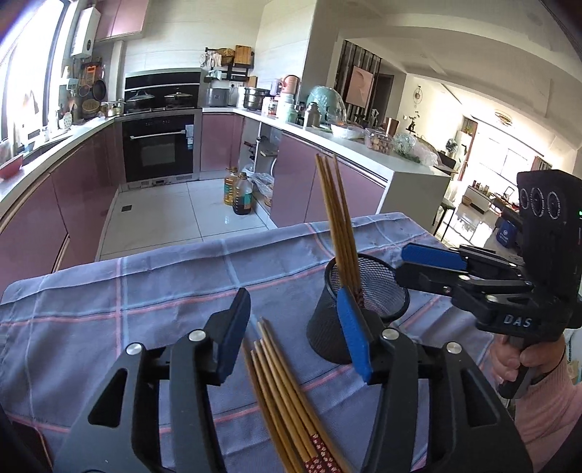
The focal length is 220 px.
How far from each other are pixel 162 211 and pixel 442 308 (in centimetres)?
193.4

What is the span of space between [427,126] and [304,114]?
14.754 ft

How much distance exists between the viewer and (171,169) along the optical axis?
199.4 centimetres

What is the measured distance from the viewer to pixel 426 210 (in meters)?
0.966

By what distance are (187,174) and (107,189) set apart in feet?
2.930

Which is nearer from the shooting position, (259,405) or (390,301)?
(259,405)

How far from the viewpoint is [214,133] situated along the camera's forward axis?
6.585 feet

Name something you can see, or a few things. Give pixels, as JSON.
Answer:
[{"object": "pink sleeve", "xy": [538, 400]}, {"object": "black mesh cup", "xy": [324, 320]}]

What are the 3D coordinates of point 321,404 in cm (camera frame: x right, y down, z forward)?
(2.8, 16.9, 17.5)

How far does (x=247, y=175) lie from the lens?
1.841 metres

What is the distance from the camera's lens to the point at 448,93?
3.644 m

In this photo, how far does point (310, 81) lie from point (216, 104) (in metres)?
1.038

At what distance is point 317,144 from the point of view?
3.313 ft

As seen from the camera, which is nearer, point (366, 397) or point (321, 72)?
point (366, 397)

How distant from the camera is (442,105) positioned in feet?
12.746

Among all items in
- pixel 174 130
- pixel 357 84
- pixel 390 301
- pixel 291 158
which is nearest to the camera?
pixel 390 301

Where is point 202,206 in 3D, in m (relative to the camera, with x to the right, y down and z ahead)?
(-0.794, -0.254, 1.830)

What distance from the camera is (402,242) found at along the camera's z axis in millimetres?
454
